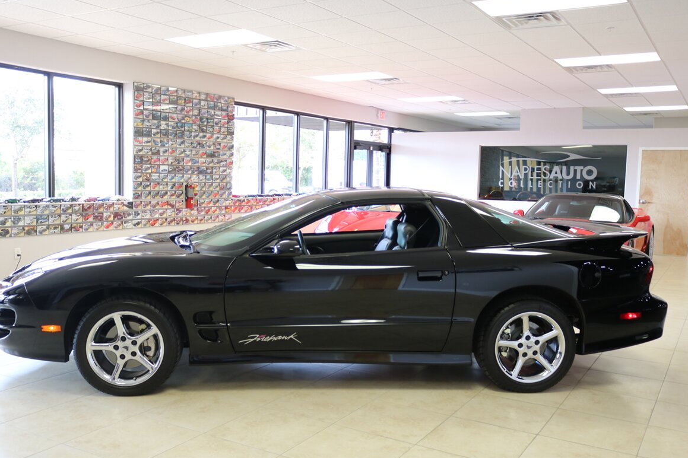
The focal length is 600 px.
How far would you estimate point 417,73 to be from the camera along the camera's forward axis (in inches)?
358

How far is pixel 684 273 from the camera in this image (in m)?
9.14

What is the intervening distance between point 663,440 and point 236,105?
351 inches

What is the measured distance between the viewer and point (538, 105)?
492 inches

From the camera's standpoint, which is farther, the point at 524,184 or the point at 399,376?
the point at 524,184

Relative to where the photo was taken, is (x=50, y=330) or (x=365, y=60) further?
(x=365, y=60)

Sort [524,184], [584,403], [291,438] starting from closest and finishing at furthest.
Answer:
[291,438] → [584,403] → [524,184]

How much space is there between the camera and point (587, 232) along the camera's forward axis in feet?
16.4

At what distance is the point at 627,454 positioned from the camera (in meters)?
2.79

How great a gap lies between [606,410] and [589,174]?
33.4 feet

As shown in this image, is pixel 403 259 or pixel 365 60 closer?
pixel 403 259

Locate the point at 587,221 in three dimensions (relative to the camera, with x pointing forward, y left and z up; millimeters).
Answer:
(6923, -2816, 86)

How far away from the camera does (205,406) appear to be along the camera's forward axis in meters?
3.23

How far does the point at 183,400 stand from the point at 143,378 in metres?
0.25

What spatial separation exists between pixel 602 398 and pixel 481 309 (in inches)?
35.9

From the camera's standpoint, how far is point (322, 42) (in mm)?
7134

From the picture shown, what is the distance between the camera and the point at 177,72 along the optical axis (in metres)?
9.02

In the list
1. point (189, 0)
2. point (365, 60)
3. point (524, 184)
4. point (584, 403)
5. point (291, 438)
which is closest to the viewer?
point (291, 438)

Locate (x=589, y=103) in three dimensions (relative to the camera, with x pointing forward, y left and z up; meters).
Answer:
(12.09, -4.94, 2.53)

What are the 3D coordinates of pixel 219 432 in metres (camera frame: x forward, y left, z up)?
(2.90, 0.60, -0.99)

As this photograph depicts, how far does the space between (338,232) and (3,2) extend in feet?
13.0

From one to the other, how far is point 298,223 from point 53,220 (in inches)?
203

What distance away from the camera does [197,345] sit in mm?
3325
